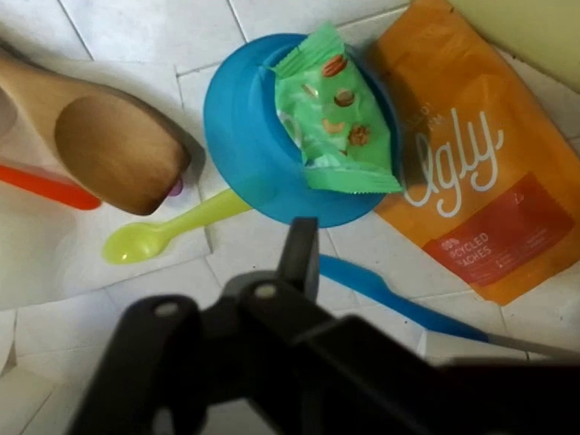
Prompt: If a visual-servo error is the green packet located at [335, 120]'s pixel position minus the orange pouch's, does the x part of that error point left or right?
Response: left

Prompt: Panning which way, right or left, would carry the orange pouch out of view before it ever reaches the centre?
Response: left

